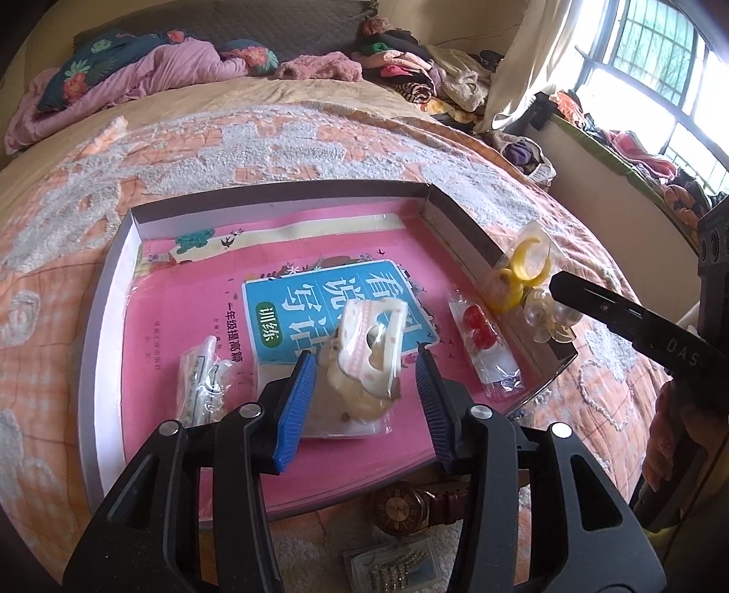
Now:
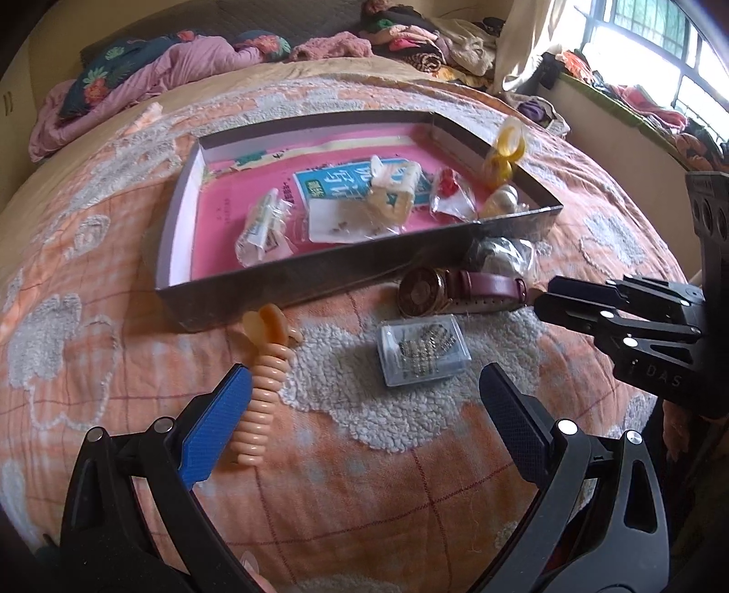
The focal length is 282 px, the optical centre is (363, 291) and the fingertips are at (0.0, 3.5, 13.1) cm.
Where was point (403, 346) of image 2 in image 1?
[373, 574]
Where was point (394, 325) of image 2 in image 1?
[364, 552]
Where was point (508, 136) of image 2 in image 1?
[528, 249]
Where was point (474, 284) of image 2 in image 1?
[461, 507]
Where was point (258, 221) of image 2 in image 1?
[189, 416]
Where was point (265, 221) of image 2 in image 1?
[197, 418]
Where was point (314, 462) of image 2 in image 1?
out of view
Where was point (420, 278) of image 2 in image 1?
[398, 495]
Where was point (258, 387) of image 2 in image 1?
out of view
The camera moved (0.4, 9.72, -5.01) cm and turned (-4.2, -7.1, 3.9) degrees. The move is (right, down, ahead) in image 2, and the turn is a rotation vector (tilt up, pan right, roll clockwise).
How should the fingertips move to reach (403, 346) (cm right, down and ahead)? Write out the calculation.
In image 1: (373, 574)
Lens distortion: too large to triangulate
Depth by eye ≈ 13.5 cm
Right of the camera = (x - centre x) × depth / focal length = (403 - 363) × 13.5 / 282 = 1.9 cm
Down from the camera = (y - centre y) × depth / focal length = (346 - 291) × 13.5 / 282 = 2.6 cm
Offset = (right, down, depth) - fingertips = (1.9, 2.6, 13.5) - (0.0, 3.5, 13.1) = (1.9, -0.9, 0.4) cm
Between the fingers? maybe
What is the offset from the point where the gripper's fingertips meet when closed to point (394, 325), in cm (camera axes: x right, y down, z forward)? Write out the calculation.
In image 1: (364, 552)
Lens distortion: too large to triangulate
Depth by eye ≈ 14.0 cm
Right of the camera = (x - centre x) × depth / focal length = (394 - 363) × 14.0 / 282 = 1.5 cm
Down from the camera = (y - centre y) × depth / focal length = (325 - 291) × 14.0 / 282 = 1.7 cm
Offset = (right, down, depth) - fingertips = (1.5, 1.7, 14.0) - (0.0, 3.5, 13.1) = (1.5, -1.8, 0.9) cm
Between the fingers? maybe
